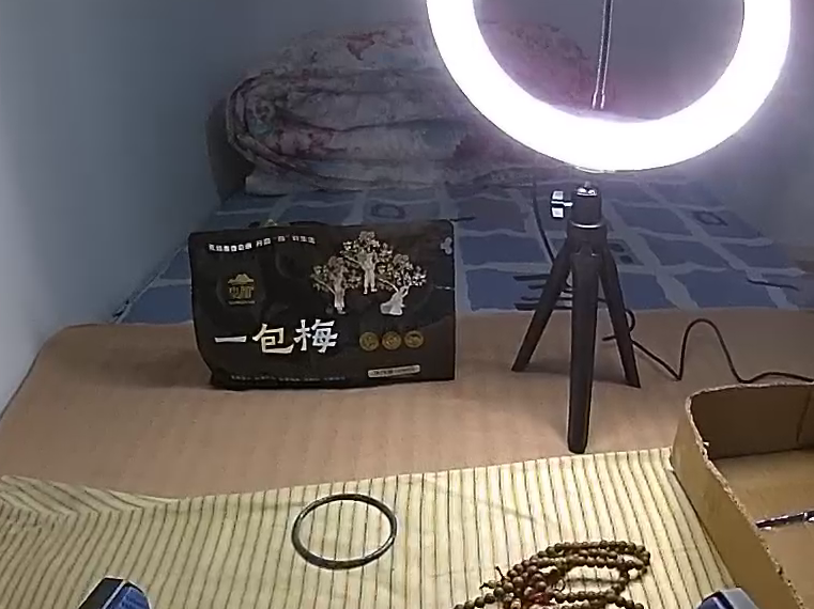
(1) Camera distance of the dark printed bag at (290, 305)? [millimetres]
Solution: 569
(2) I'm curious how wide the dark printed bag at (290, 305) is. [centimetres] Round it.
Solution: 15
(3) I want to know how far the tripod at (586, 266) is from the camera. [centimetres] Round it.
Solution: 49
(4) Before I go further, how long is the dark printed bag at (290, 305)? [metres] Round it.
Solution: 0.23
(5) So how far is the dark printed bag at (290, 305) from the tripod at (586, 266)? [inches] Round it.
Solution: 10
